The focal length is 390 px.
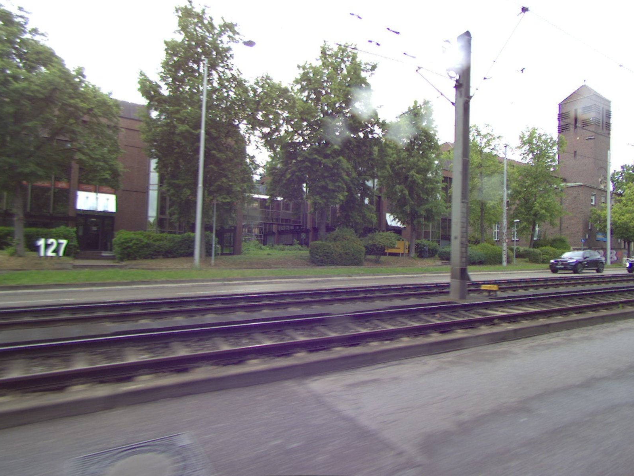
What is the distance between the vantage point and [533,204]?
138 ft

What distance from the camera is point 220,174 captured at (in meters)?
22.2

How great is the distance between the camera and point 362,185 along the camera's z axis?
29.4m

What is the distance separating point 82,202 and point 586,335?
95.5 ft

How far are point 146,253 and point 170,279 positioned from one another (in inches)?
335

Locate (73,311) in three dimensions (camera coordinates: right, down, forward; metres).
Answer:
(-5.09, 1.48, 8.03)

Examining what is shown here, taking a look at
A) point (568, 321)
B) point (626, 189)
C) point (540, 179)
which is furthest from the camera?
point (626, 189)

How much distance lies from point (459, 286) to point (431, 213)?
21530 millimetres

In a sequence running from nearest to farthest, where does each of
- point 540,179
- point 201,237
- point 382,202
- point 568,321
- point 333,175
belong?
point 568,321, point 201,237, point 333,175, point 382,202, point 540,179

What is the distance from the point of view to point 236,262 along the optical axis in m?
24.0

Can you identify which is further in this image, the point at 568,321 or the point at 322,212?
the point at 322,212

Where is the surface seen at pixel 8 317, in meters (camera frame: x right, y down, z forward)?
(-6.09, 1.51, 7.57)

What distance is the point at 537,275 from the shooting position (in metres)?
17.6

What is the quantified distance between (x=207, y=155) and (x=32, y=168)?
8419 mm

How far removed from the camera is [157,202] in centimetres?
2830

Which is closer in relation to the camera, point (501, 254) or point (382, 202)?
point (501, 254)

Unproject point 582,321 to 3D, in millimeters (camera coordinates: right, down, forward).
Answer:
(5232, 1571, 7796)

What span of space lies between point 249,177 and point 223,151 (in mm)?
2106

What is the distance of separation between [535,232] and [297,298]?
4450cm

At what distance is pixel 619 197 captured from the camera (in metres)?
46.7

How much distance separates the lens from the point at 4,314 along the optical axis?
7611 mm

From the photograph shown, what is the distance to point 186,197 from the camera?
2472cm
